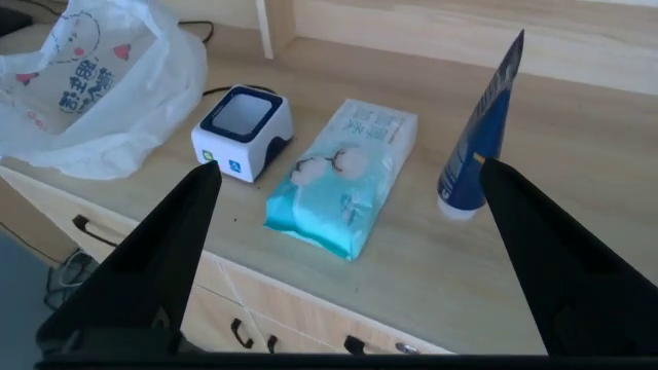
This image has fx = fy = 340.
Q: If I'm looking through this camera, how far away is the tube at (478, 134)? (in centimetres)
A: 29.3 cm
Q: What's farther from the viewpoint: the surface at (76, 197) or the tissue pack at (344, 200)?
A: the surface at (76, 197)
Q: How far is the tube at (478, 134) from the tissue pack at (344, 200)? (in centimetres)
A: 14.0 cm
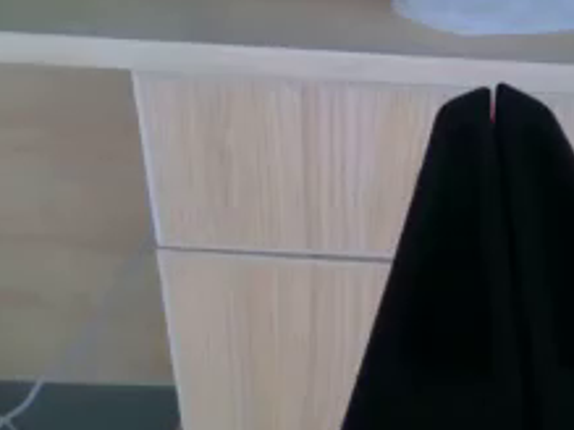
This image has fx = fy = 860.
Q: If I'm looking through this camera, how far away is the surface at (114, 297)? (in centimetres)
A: 129.7 cm
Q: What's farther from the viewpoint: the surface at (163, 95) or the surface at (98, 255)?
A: the surface at (98, 255)
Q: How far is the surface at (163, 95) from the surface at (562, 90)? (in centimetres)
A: 20.8 cm
